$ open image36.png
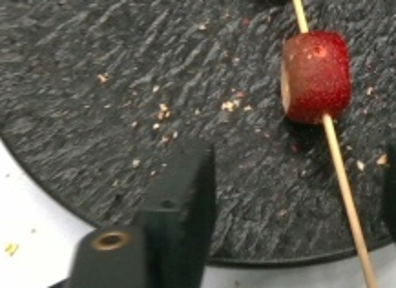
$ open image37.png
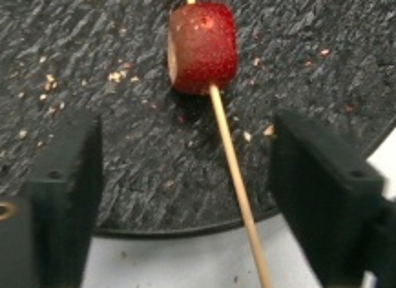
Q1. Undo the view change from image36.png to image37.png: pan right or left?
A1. left

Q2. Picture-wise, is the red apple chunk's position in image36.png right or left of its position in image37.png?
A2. right

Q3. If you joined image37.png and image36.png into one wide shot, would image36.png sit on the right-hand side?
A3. no

